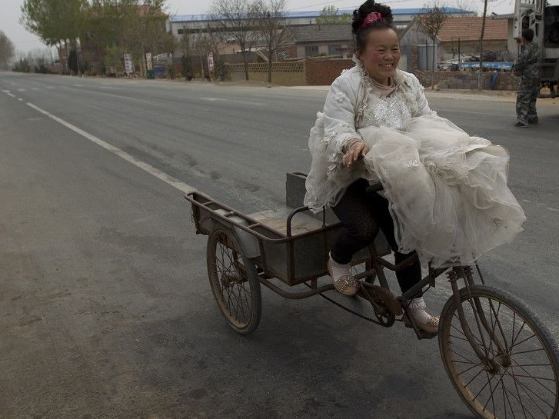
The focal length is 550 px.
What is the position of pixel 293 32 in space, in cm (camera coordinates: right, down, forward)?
(165, -2074, 6357)

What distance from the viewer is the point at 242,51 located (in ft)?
146

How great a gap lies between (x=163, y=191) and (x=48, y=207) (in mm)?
1318

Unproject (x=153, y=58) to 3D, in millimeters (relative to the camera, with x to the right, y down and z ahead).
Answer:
(-14796, -17873, 65602)

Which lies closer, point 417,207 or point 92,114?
point 417,207

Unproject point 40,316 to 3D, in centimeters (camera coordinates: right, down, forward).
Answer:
(-160, 71, 395)

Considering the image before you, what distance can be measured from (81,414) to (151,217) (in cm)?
337

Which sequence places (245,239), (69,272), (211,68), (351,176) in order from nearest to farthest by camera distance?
(351,176) < (245,239) < (69,272) < (211,68)

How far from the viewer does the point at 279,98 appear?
21.9 metres

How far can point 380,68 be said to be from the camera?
2774mm

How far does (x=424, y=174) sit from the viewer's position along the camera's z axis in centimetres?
231

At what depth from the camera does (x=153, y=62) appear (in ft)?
213

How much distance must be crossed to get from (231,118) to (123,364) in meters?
11.6

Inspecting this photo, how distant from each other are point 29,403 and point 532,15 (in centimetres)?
1120

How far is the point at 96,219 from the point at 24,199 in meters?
1.71

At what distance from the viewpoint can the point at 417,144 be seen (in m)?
2.43

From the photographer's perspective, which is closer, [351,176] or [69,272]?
[351,176]

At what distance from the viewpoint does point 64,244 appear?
5431mm

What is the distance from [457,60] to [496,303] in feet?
133

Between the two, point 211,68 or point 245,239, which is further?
point 211,68

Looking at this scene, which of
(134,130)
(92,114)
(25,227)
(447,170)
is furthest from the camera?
(92,114)

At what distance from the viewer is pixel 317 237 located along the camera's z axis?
3.06 metres

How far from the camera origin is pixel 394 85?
292cm
